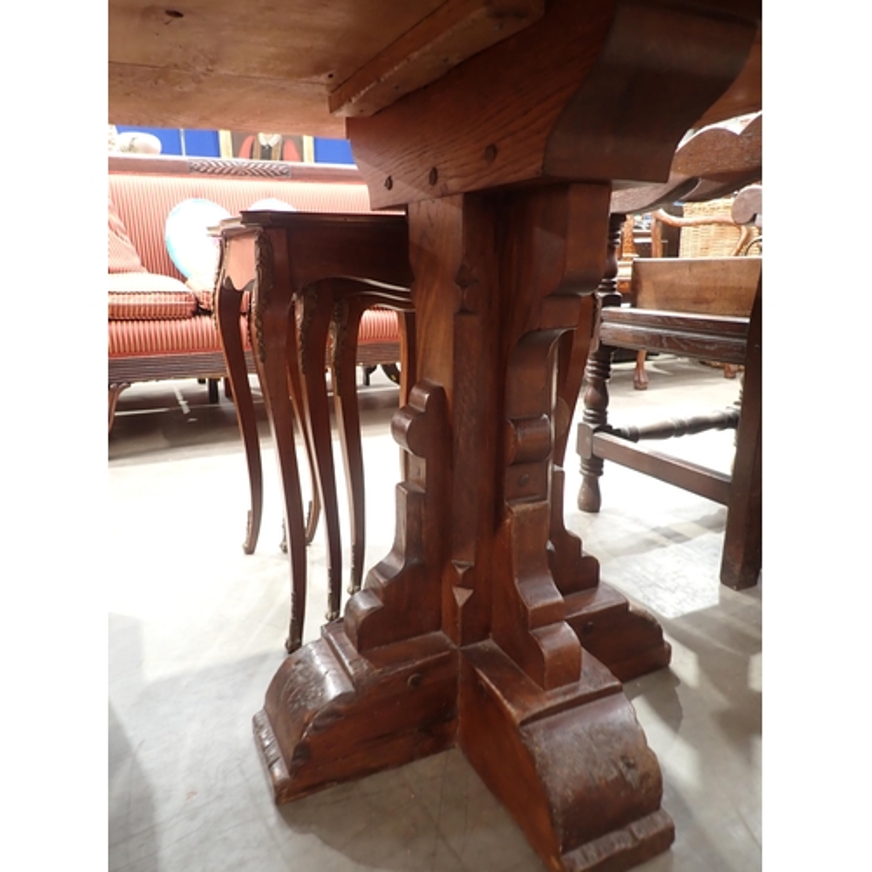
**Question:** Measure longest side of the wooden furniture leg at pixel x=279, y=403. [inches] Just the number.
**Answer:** 21.4

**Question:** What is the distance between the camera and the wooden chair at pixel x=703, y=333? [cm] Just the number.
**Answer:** 156.1

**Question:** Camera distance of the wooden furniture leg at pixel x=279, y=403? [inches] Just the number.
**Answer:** 53.7

